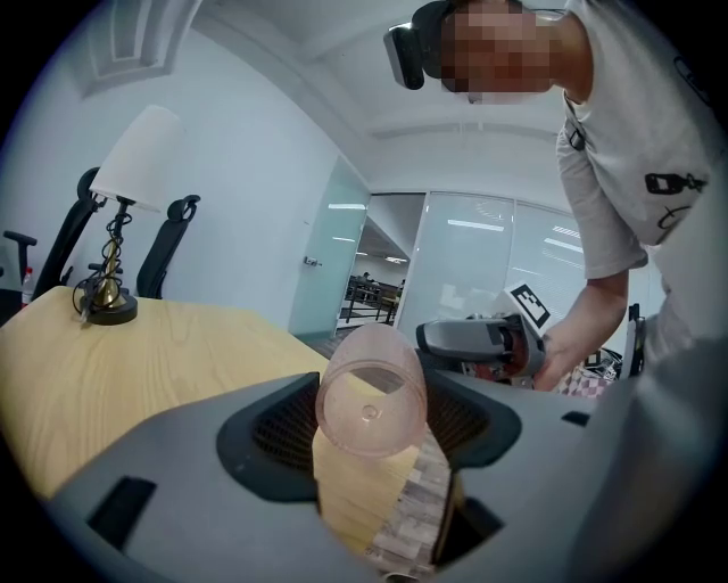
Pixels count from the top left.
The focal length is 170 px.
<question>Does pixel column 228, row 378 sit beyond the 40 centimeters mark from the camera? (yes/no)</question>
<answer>no</answer>
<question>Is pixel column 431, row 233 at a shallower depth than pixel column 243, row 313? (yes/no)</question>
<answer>no</answer>
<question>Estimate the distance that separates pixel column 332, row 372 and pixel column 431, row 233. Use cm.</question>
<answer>Estimated: 214.4 centimeters.</answer>
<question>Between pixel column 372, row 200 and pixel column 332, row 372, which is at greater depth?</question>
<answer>Pixel column 372, row 200 sits farther back.</answer>
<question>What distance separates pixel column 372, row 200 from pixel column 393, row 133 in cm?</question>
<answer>That's roughly 116.4 centimeters.</answer>
